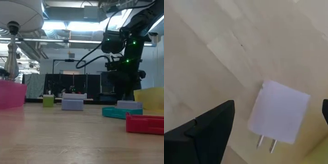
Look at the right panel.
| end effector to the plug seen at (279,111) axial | 3.0 centimetres |
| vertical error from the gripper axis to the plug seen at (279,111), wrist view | Down 2.3 centimetres |
